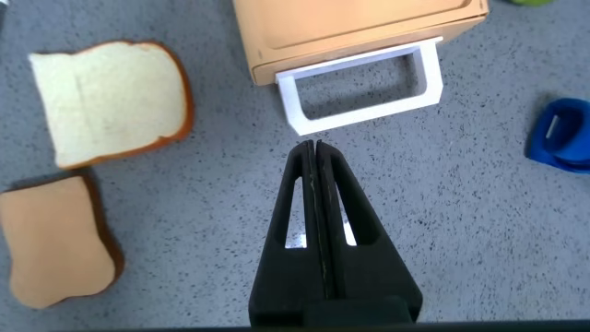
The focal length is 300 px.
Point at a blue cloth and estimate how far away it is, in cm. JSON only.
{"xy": [562, 136], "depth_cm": 29.9}
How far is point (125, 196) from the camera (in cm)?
30.1
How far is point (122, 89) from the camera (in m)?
0.276
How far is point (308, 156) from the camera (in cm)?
11.4
